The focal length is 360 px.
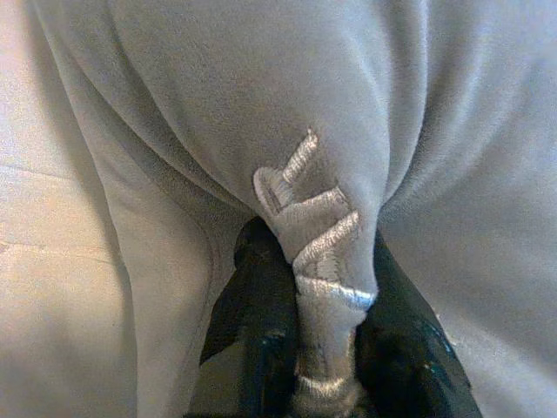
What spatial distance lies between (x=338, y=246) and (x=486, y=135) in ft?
0.188

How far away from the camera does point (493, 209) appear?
9.6 centimetres

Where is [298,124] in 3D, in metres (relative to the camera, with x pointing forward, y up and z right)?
(0.064, 0.016, 0.003)

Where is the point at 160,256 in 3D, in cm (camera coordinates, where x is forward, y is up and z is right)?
(12.1, -1.6, -4.2)

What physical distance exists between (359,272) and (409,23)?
0.056 m

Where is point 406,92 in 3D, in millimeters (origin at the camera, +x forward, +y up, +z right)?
(79, 26, 28)

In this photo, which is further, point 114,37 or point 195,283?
point 195,283

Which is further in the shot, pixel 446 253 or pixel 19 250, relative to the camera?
pixel 19 250

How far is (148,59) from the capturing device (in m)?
0.075

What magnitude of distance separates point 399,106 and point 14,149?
5.48 inches

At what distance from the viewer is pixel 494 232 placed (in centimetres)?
9.7

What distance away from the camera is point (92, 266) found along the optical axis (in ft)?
0.427

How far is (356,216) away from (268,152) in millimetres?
20

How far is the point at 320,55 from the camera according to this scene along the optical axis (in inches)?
2.61

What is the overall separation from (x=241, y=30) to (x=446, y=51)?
1.93 inches

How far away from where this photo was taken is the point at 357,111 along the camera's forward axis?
0.219 ft

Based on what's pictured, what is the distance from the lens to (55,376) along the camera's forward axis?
124mm

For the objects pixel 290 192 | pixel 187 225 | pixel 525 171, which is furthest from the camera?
pixel 187 225

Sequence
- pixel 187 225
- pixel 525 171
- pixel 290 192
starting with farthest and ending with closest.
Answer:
pixel 187 225, pixel 525 171, pixel 290 192

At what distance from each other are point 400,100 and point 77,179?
0.122 meters

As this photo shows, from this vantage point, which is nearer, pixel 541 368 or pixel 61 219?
pixel 541 368

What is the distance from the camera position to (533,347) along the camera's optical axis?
9.7cm

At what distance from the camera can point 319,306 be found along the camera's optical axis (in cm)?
6.0
